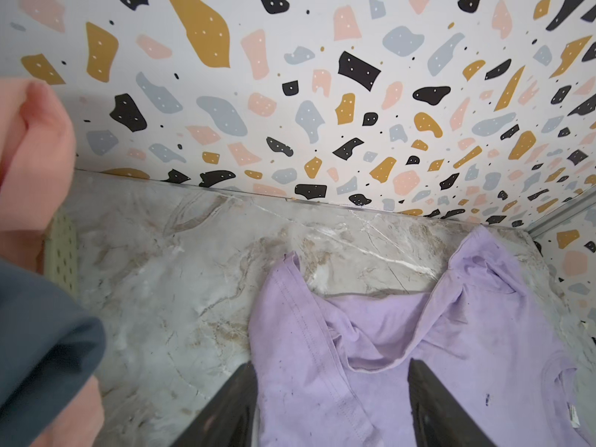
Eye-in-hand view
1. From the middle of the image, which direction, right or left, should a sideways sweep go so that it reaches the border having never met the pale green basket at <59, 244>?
Right
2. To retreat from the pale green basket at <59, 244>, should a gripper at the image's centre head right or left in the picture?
Right
